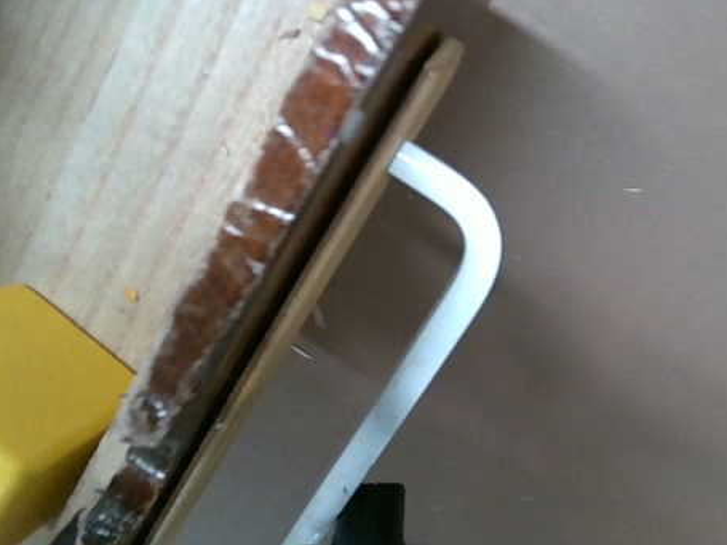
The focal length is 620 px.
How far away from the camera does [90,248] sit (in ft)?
0.544

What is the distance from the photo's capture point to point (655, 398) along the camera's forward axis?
0.266 meters

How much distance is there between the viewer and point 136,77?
0.158 metres

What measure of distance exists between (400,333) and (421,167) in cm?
17.6

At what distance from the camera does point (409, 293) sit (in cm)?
28.1

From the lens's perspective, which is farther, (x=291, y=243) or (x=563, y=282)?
(x=563, y=282)

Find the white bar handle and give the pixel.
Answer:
(464, 296)

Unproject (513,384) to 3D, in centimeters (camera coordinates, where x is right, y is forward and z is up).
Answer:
(6.9, 27.9, -5.1)

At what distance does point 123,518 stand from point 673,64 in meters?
0.248

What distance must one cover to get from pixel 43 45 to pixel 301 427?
20.1 centimetres

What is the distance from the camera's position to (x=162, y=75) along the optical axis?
157 mm

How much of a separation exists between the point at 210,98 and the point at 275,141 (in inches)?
2.86

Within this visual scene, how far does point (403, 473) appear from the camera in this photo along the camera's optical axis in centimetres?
29.8

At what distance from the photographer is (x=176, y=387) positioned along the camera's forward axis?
0.099 metres

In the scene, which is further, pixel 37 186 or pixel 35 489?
pixel 37 186

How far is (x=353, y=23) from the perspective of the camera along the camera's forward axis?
3.33 inches

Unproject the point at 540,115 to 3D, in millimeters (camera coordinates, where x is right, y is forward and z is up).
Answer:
(75, 255, 66)

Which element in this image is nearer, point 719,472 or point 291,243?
point 291,243
